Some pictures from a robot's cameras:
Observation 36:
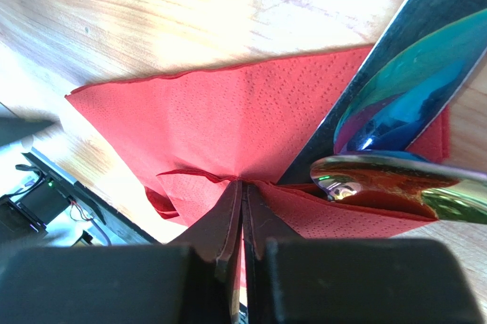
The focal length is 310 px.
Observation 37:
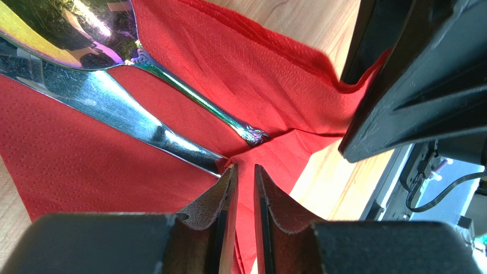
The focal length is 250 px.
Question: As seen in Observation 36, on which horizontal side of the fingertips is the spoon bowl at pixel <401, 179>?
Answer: right

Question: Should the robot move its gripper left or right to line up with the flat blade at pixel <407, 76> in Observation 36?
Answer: right

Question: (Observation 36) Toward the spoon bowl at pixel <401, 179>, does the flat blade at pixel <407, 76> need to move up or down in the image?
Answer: down

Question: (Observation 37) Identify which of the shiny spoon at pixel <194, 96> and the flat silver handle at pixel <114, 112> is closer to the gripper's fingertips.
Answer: shiny spoon

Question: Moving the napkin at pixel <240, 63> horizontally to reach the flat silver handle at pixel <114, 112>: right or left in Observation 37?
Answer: left

